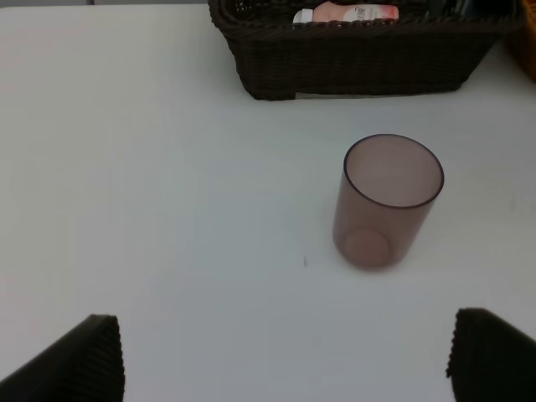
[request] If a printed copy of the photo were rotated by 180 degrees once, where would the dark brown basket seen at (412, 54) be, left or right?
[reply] left
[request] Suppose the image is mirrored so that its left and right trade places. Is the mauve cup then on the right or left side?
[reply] left
